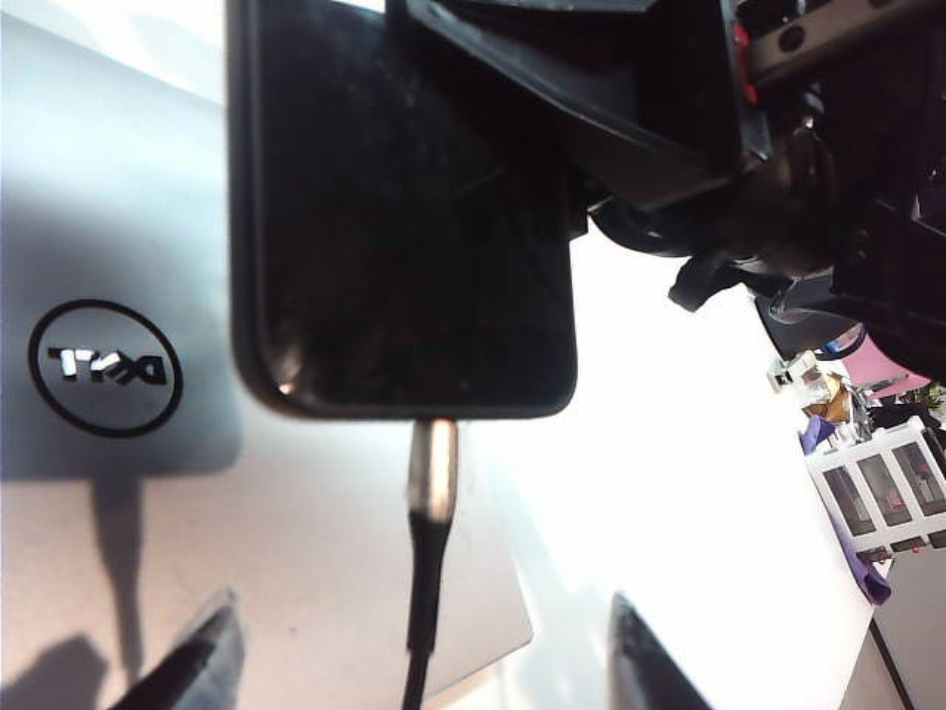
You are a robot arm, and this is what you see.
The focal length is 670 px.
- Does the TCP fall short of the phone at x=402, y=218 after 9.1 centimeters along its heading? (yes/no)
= no
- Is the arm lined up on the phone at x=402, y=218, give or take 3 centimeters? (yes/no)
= no
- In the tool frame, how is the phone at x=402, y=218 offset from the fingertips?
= 0.7 centimeters to the left, then 4.0 centimeters up, then 6.0 centimeters forward
